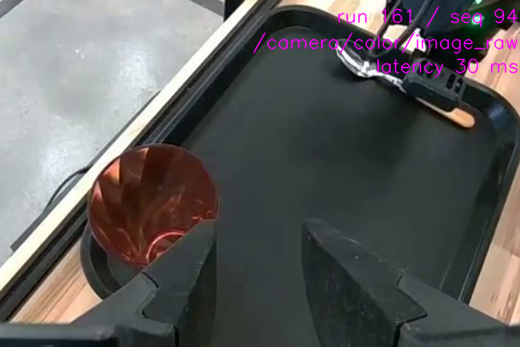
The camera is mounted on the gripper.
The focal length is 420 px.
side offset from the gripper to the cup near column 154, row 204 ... Left 7.0 cm
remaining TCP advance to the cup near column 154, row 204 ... 21.8 cm
